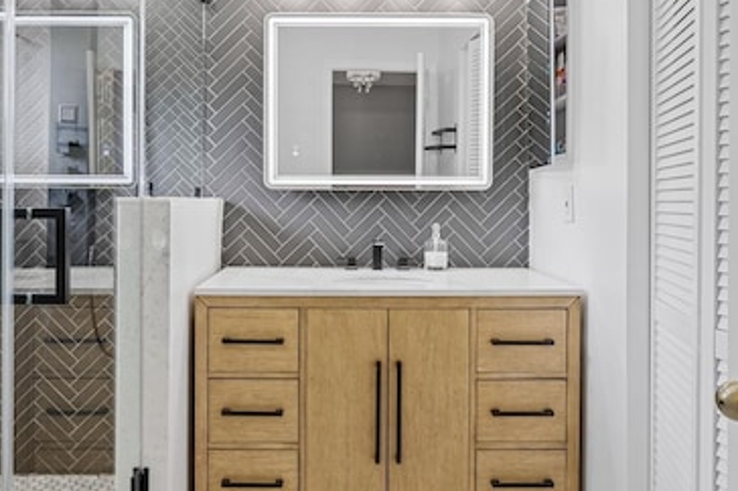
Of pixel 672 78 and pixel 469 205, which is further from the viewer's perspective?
pixel 469 205

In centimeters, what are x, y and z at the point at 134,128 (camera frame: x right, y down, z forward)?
(-67, -33, 194)

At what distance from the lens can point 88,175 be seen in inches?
63.7

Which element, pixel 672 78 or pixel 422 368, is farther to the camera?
pixel 422 368

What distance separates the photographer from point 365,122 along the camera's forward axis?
2784 millimetres

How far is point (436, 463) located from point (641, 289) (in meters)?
0.85

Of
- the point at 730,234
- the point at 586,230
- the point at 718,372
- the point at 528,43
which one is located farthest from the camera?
the point at 528,43

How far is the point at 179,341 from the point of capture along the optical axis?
6.75ft

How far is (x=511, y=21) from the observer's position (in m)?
2.84

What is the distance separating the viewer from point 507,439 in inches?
88.2

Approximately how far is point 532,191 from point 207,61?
56.1 inches

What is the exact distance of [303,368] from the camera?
2.21m

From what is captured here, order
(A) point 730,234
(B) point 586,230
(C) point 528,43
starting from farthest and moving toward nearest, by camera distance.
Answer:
(C) point 528,43 → (B) point 586,230 → (A) point 730,234

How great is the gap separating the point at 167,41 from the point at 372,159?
3.09 ft

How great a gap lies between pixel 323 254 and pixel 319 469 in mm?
917

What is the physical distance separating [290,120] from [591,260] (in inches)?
51.0

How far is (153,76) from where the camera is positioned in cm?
209

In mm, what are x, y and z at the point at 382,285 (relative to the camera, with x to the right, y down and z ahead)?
(41, 126, 2291)

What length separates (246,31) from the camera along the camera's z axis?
2.80 meters

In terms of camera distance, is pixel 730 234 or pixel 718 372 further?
pixel 718 372

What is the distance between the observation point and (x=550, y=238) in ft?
8.53

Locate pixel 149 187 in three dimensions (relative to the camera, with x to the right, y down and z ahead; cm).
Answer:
(-64, -17, 200)

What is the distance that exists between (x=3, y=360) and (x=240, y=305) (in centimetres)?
97
